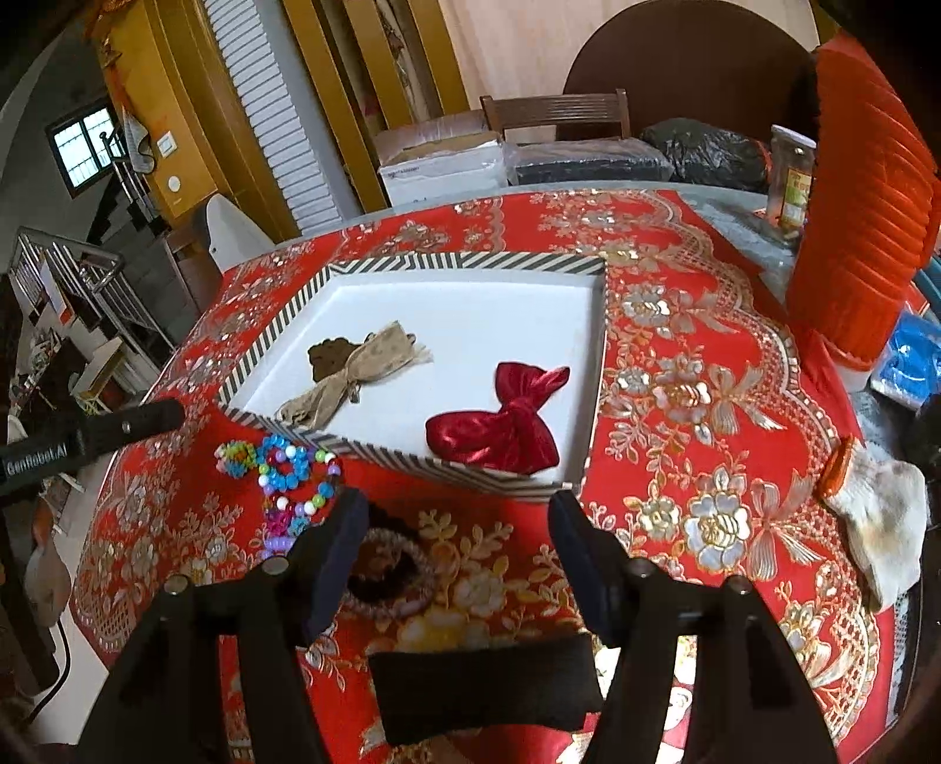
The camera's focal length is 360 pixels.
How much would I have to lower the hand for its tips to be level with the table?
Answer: The tips are 8.1 centimeters up.
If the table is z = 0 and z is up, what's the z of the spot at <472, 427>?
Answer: Its height is 2.2 centimeters.
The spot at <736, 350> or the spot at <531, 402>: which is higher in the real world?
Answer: It's the spot at <531, 402>.
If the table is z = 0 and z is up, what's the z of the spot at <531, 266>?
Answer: It's 2.4 centimeters up.
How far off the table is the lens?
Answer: The camera is at 20.1 centimeters.
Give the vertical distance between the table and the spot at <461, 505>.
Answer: Its height is 0.0 centimeters.
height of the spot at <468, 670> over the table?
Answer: Its height is 2.9 centimeters.
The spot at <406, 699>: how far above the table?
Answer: Its height is 2.6 centimeters.
